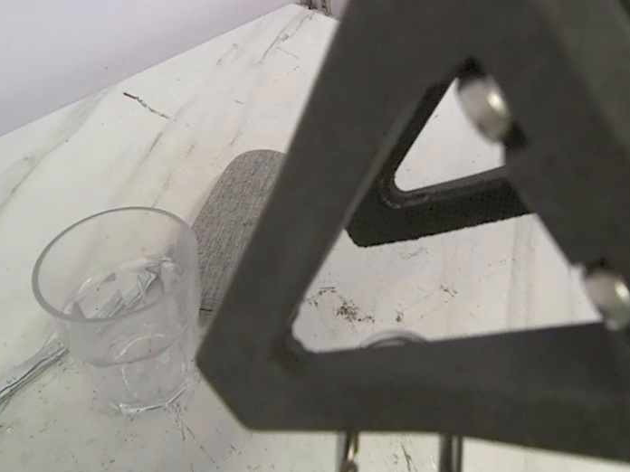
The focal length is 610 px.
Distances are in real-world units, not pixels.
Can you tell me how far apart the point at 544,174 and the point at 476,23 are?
0.015 m

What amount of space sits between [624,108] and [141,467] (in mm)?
363

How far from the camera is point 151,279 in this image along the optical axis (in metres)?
0.414

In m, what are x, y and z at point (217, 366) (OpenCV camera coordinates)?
(-0.014, 0.018, 0.097)

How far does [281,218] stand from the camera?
7.9cm

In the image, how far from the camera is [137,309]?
1.073ft

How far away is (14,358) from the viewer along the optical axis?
423 millimetres

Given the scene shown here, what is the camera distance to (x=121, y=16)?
0.665 meters

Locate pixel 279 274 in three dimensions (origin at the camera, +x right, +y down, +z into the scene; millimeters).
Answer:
(-4, 5, 84)

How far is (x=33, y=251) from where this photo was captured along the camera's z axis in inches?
19.36

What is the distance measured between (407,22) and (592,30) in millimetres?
17

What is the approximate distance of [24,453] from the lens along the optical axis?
0.376m

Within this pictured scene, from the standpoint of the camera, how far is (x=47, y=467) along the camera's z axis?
36.9cm

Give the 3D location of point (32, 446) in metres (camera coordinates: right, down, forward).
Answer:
(-0.156, 0.110, 0.380)

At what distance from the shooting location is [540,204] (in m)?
0.056
